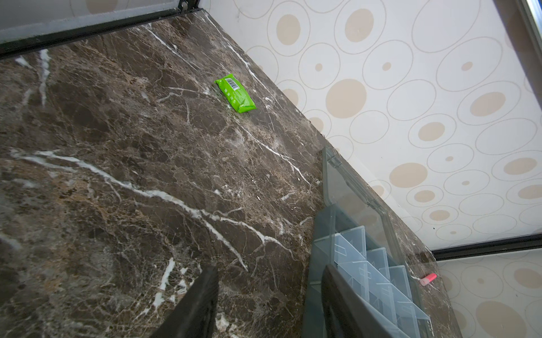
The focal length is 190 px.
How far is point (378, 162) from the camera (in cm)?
62.7
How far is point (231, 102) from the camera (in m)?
0.35
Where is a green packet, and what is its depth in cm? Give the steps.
Location: (230, 86)
Edges: (224, 77), (247, 110)
Size in pixels = √((247 - 224)² + (110 - 77)²) = 40 px
Actual size ≈ 6.9 cm
Distance = focal length × actual size / size in pixels = 190 × 6.9 / 40 = 32.8 cm
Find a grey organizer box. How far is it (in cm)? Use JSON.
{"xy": [381, 286], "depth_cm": 33.9}
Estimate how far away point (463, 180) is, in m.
0.59
